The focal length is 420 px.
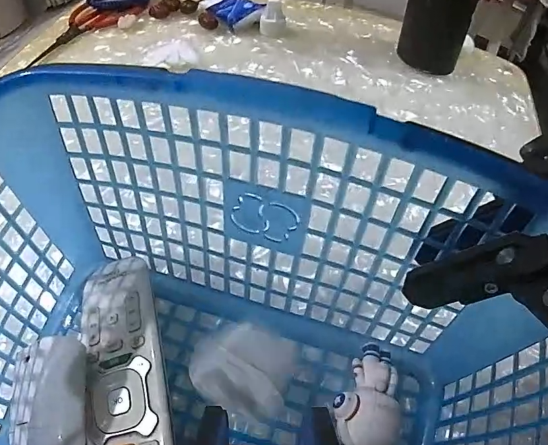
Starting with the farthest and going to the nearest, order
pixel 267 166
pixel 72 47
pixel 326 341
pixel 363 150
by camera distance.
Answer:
pixel 72 47
pixel 326 341
pixel 267 166
pixel 363 150

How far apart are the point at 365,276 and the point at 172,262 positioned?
4.03 inches

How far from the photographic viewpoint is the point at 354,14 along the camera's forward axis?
474 millimetres

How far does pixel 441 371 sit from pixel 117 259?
19.1 centimetres

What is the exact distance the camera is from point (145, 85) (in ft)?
0.43

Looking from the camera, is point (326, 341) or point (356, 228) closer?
point (356, 228)

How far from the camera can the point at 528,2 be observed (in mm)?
730

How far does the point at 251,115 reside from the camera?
0.13 metres

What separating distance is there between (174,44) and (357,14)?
0.773ft

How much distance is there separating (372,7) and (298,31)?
1.36m

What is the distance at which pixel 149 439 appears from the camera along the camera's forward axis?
0.504 ft

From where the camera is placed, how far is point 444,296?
14.7 cm

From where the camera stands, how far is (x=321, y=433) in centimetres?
10.2

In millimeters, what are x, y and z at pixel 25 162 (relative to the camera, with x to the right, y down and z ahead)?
(-111, -33, 164)

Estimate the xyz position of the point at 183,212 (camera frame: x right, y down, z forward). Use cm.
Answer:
(-4.0, -0.5, 17.9)

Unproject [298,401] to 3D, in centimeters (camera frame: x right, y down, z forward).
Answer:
(1.3, 9.2, 19.9)

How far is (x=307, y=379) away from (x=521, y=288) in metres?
0.13

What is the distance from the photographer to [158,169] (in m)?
0.17

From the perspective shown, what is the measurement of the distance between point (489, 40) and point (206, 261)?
152.0 centimetres

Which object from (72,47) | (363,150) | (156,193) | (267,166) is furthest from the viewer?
(72,47)

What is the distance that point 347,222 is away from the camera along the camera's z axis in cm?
16.1

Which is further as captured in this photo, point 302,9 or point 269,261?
point 302,9

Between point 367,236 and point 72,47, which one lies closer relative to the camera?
point 367,236
